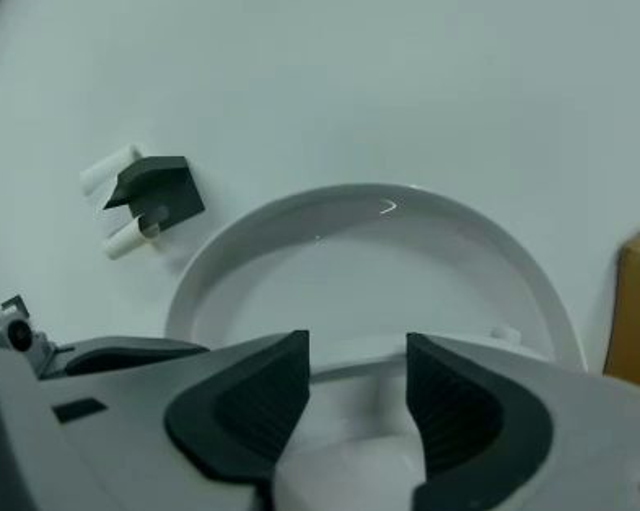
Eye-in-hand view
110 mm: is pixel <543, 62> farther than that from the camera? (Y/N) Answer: Y.
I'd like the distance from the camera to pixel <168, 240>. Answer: 427 mm.
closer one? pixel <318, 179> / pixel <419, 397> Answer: Pixel <419, 397>.
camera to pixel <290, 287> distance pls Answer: 200 mm.
